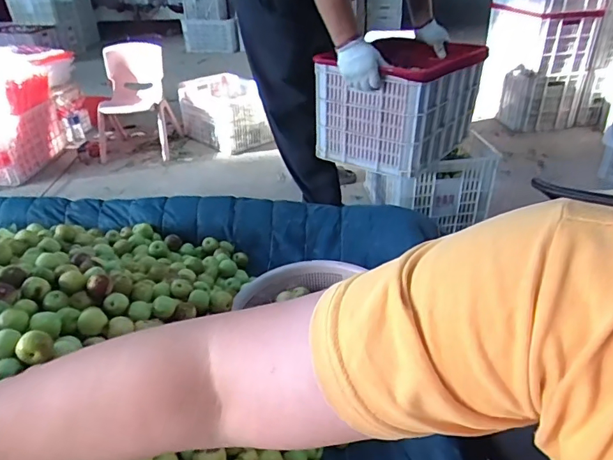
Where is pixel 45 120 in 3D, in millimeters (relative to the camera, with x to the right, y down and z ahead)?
(-1160, -487, 2084)

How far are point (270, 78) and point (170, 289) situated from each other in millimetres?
857

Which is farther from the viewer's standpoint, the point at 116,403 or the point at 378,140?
the point at 378,140

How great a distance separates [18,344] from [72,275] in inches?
5.76

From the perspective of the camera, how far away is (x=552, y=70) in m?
2.382

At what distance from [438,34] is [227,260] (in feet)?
4.027

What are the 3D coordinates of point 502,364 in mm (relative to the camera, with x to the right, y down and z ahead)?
(94, 64, 224)

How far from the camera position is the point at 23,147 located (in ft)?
6.386

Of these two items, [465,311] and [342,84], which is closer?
[465,311]

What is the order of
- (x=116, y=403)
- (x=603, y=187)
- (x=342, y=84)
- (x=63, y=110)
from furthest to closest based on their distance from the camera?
1. (x=63, y=110)
2. (x=603, y=187)
3. (x=342, y=84)
4. (x=116, y=403)

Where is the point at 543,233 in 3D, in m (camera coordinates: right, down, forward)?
(0.111, 0.002, 0.219)

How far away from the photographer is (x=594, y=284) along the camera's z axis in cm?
19.9

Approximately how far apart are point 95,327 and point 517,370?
475mm

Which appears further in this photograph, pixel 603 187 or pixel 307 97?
pixel 603 187

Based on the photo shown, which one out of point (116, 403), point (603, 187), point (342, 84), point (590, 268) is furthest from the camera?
point (603, 187)

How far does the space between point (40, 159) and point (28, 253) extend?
1.626m

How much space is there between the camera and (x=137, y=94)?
7.275ft

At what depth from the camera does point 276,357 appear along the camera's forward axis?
276mm

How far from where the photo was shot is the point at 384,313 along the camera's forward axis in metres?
0.250

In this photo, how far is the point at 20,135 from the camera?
194.6 centimetres

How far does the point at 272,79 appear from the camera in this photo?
1.337 metres

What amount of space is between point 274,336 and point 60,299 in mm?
391

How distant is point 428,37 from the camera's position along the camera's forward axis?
162.4cm
